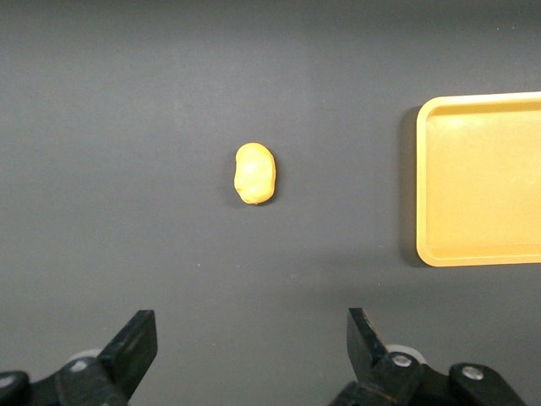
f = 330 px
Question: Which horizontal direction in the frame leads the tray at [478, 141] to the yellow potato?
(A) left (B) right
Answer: A

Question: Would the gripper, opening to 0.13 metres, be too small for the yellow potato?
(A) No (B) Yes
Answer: A

